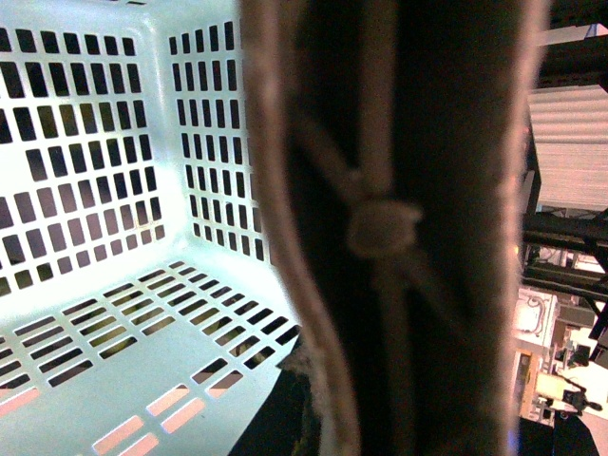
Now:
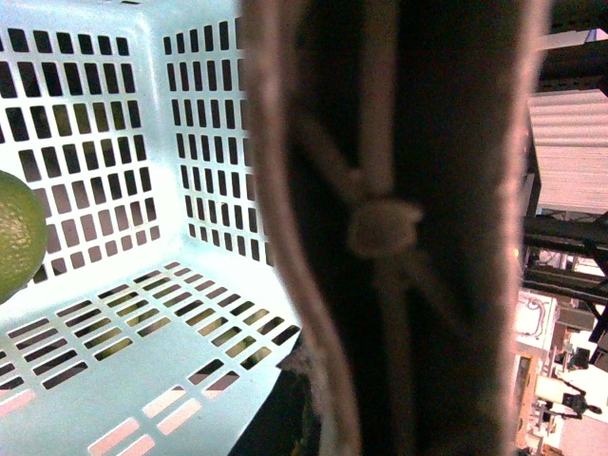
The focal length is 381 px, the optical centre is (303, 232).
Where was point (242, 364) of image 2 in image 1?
[246, 363]
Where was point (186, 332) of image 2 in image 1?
[190, 332]
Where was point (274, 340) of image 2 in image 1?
[277, 340]
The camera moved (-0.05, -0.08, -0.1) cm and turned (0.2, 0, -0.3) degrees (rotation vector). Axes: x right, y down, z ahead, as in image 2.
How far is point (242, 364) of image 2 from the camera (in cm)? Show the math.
Match in image 1: (246, 363)
Lens distortion: small
With the camera's turn undone = (246, 363) rotated by (-0.2, 0, 0.3) degrees = (245, 364)
Parallax in x = 245 - 242 = 3 px, too small to triangulate
Depth ≈ 23.7 cm
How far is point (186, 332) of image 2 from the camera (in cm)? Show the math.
Match in image 1: (190, 332)
Lens distortion: small
With the camera's turn undone = (190, 332) rotated by (-0.2, 0, 0.3) degrees = (189, 333)
Parallax in x = 189 - 186 = 3 px, too small to triangulate
Depth ≈ 26.1 cm
